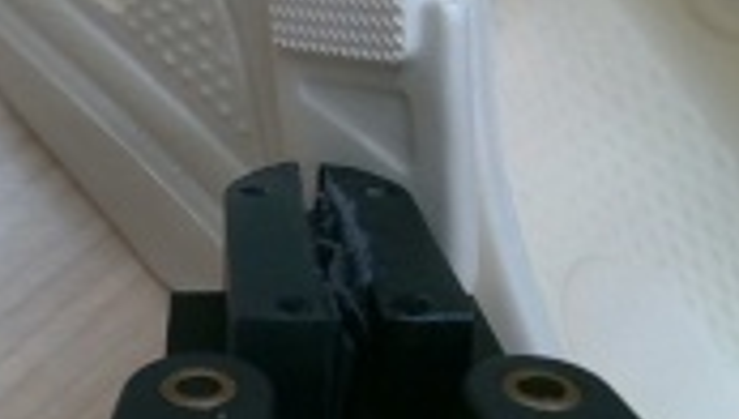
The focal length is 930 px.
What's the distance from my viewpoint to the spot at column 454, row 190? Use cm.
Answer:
8.8cm, roughly.
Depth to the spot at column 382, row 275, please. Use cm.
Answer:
Close to 7.8cm.
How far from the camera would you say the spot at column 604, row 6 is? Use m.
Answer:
About 0.177m from the camera.
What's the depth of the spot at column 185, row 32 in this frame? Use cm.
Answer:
It's 9.4cm away.
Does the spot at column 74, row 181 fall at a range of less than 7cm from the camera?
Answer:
No
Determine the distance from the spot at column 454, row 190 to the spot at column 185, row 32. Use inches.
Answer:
The distance is about 1.2in.
